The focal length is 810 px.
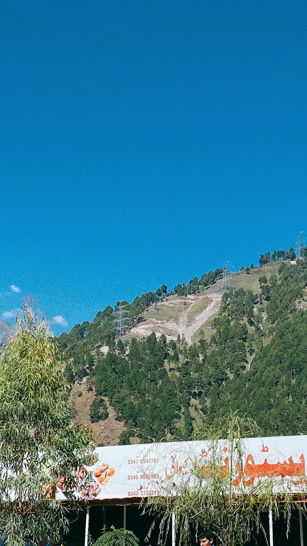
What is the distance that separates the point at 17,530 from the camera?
1975cm

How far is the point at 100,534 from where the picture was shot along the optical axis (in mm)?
28483

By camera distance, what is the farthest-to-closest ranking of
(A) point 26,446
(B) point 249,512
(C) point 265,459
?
(C) point 265,459, (A) point 26,446, (B) point 249,512

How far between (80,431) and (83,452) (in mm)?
573

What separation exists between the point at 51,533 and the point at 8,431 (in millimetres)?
3182

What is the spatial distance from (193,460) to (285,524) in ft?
28.3

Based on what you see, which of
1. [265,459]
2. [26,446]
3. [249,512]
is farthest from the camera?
[265,459]

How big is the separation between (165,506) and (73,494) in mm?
3529

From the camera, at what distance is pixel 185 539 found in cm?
2234

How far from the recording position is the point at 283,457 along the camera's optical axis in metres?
23.7

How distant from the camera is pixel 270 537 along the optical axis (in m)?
20.4

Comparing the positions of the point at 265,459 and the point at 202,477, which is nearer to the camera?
the point at 202,477

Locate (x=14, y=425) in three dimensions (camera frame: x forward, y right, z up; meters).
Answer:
(19.84, -3.40, -3.80)

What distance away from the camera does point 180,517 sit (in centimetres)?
2103

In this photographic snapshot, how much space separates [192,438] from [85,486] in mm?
3509

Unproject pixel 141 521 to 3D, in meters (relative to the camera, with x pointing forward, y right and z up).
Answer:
(29.40, -0.45, -9.26)

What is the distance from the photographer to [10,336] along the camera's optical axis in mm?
22885

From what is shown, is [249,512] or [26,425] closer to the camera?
[249,512]

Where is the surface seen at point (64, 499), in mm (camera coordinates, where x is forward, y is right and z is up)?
(25429, -2802, -7253)

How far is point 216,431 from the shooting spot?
18999 millimetres

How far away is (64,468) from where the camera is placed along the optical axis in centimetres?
2048

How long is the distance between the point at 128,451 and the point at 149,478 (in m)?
1.63
